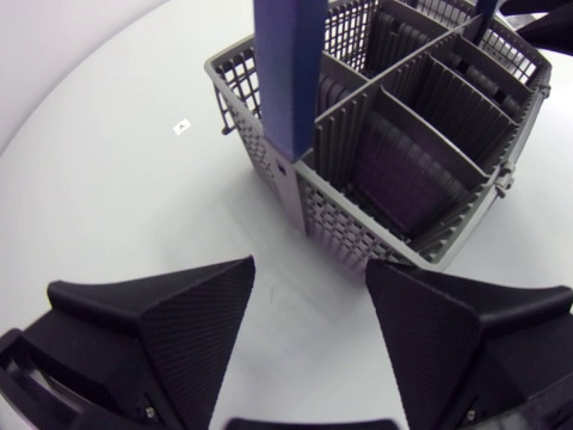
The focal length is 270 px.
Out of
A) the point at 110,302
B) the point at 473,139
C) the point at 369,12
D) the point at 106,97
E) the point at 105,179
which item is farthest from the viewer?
the point at 106,97

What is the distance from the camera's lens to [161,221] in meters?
0.227

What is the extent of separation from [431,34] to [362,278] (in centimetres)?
19.8

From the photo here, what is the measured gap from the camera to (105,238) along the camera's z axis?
22.8 cm

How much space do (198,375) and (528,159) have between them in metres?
0.344

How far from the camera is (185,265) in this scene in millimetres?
211

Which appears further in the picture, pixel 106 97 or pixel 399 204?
pixel 106 97

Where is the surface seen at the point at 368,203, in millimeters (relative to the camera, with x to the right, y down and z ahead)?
(63, -8, 204)

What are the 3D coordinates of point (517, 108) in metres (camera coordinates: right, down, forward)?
(0.162, -0.073, 0.128)

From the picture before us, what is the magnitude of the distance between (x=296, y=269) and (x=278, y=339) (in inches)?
2.20

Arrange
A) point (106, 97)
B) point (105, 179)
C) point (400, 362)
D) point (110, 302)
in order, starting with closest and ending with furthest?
point (110, 302) → point (400, 362) → point (105, 179) → point (106, 97)

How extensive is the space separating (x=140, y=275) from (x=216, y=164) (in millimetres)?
123

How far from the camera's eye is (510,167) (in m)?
0.089

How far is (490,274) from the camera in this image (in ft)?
0.591

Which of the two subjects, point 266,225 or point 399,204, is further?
point 266,225

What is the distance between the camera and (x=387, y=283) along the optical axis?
3.54 inches

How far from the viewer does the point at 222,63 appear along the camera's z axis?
13.7cm

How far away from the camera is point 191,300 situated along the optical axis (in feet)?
0.215

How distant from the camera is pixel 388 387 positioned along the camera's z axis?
16.4 cm

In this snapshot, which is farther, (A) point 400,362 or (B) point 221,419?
(B) point 221,419

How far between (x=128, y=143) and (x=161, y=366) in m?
0.284

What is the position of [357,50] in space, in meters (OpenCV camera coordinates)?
(0.060, -0.143, 0.199)

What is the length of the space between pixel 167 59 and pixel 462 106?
1.189ft
